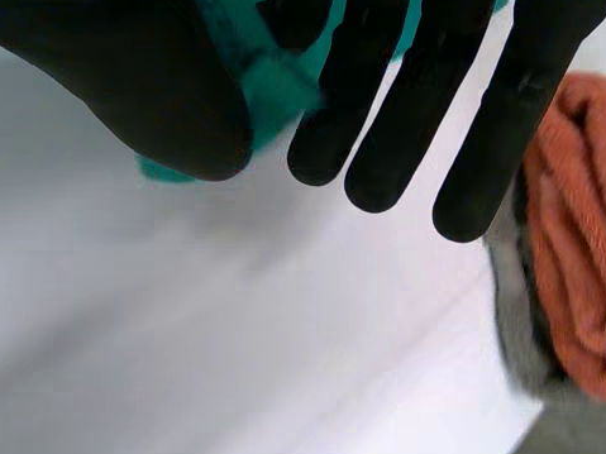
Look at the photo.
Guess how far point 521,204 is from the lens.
32.6 centimetres

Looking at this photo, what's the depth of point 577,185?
27.0 centimetres

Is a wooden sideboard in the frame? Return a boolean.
false

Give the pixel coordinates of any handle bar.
handle bar not visible

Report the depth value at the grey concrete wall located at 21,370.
not in this picture

